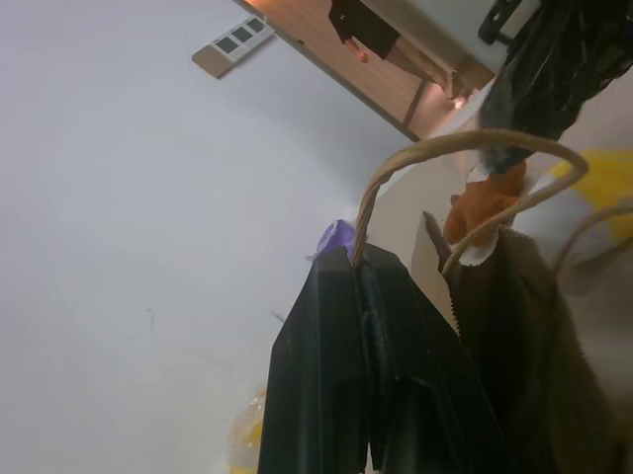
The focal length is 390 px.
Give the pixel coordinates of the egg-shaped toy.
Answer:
(594, 184)

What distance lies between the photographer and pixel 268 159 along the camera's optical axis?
97.4 centimetres

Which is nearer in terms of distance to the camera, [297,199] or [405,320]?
[405,320]

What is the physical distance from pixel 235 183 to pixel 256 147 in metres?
0.131

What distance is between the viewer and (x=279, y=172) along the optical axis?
97.1cm

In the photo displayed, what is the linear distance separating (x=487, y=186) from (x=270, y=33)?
1034mm

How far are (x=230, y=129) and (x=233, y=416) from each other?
65.1 centimetres

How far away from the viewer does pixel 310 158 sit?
1047mm

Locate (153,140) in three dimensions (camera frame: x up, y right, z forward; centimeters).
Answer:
(21.1, -36.5, 85.3)

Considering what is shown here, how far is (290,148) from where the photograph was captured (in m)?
1.030

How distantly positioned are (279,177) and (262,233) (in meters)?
0.172

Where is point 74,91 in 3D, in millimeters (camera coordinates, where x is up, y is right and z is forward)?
(312, -527, 824)

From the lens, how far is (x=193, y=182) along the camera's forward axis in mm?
851

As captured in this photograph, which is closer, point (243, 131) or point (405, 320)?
point (405, 320)

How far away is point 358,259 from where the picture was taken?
0.269 feet

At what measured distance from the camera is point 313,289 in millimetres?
74

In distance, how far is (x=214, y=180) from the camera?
87.4cm

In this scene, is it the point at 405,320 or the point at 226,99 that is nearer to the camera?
the point at 405,320
